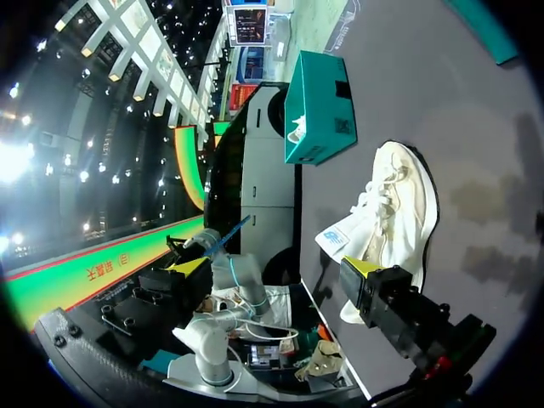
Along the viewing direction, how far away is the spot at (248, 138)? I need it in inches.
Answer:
Maybe 103.7 inches.
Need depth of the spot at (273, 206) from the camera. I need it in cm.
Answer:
Roughly 263.2 centimeters from the viewpoint.
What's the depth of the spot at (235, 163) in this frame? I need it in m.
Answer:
Maybe 2.708 meters.
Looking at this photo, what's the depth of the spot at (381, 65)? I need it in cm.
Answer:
Roughly 25.9 centimeters from the viewpoint.
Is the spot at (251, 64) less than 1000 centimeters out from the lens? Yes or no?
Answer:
Yes.
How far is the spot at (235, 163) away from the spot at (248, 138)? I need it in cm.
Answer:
Straight line: 43.2 centimeters.
